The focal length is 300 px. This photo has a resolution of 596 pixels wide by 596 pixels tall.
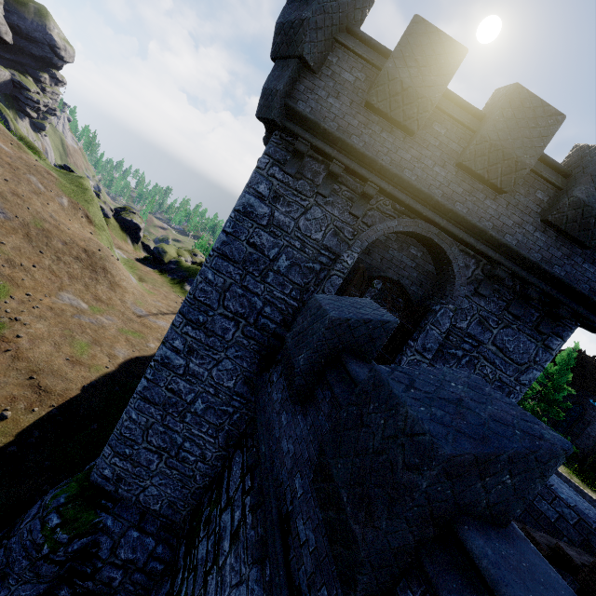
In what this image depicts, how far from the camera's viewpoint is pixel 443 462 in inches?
91.5

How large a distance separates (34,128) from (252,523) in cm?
11052

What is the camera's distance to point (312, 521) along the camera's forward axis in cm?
395

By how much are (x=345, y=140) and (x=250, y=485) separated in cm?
841

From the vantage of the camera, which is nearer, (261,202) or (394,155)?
(394,155)

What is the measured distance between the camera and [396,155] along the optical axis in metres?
7.11

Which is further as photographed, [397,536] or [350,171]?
[350,171]

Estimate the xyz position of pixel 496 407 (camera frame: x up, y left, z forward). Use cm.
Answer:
(-111, -202, 303)

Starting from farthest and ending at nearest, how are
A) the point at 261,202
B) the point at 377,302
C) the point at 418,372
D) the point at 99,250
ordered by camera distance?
1. the point at 99,250
2. the point at 377,302
3. the point at 261,202
4. the point at 418,372

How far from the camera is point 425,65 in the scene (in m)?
6.31

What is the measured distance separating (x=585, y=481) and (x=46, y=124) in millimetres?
121442

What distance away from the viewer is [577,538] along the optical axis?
4.61 m

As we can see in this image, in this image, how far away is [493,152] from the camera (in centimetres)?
662

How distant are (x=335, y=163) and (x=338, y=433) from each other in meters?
6.20

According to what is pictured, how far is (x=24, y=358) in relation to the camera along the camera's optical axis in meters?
14.8

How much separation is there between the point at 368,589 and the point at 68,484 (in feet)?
34.7

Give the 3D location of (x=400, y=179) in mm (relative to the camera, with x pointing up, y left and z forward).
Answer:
(2862, -2481, 7184)

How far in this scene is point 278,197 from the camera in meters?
7.82

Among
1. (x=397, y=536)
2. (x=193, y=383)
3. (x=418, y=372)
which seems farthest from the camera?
(x=193, y=383)

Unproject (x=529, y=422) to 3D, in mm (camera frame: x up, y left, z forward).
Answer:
(-1190, -2214, 2852)

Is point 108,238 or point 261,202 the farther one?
point 108,238

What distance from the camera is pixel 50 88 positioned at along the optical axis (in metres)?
74.6

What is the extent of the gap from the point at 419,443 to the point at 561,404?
101ft
